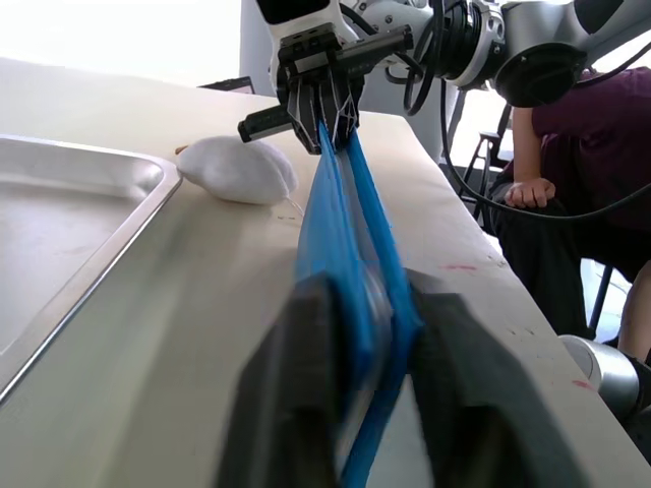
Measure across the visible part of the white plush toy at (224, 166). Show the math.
Physical size ≈ 8.4 cm
Opposite edges: (179, 159), (297, 179)
Size in the image = √((297 - 179)² + (179 - 159)²) = 120 px
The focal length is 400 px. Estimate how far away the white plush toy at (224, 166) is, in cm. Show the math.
Distance from the camera = focal length × physical size / size in the image = 400 × 8.4 / 120 = 28.0 cm
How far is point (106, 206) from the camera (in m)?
0.267
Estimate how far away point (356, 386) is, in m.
0.072
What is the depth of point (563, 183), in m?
0.961
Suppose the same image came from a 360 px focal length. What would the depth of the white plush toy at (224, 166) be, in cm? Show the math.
Distance from the camera = focal length × physical size / size in the image = 360 × 8.4 / 120 = 25.2 cm
